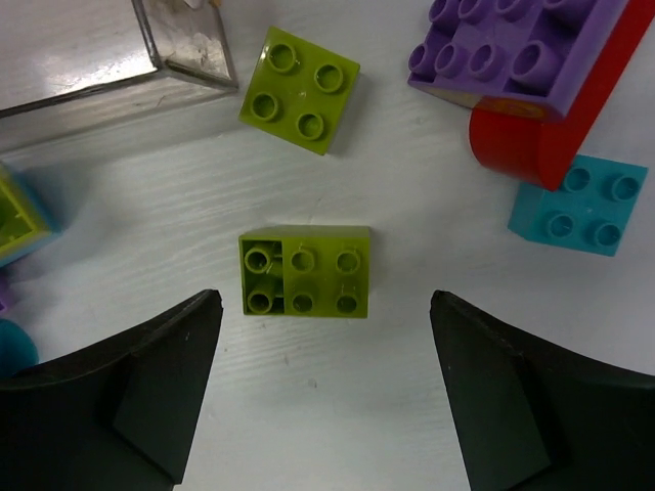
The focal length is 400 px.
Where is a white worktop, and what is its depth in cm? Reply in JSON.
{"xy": [338, 409], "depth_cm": 18.6}
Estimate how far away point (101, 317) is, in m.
0.181
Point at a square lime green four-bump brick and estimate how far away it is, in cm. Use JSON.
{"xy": [300, 90], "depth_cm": 13.1}
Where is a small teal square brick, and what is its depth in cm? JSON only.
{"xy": [578, 205], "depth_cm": 13.6}
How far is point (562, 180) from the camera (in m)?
0.130
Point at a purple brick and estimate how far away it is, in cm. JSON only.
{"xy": [501, 46], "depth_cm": 10.6}
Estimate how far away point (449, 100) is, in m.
0.143
